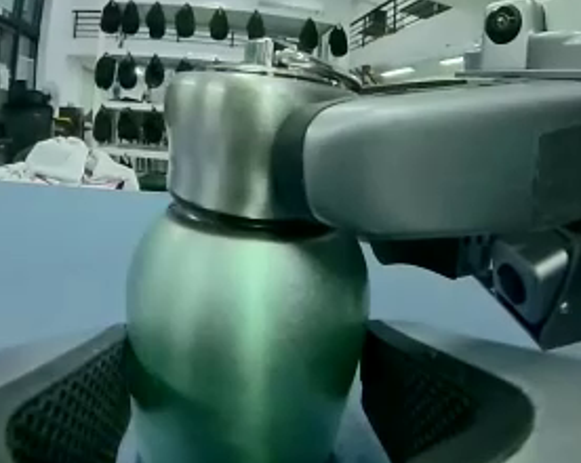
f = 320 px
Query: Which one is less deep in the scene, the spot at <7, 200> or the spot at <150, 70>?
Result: spot at <7, 200>
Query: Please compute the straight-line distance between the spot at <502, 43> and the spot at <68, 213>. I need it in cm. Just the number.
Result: 44.7
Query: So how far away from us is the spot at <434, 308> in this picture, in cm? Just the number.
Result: 25.4
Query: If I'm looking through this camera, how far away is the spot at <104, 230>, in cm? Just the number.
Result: 31.8
